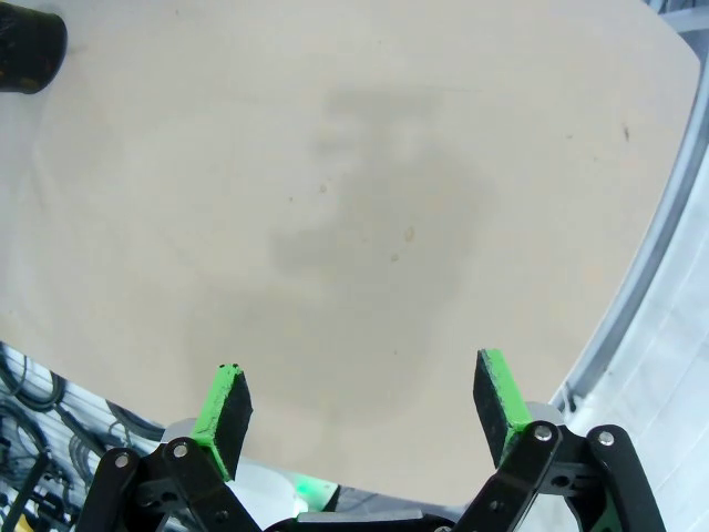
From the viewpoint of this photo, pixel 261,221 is 31 centimetres away.
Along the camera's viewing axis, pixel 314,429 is 39 centimetres out.
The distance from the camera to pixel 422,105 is 29 centimetres.
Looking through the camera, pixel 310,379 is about 37 centimetres away.
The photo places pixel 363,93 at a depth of 28 centimetres.
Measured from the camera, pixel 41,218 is 30 centimetres away.
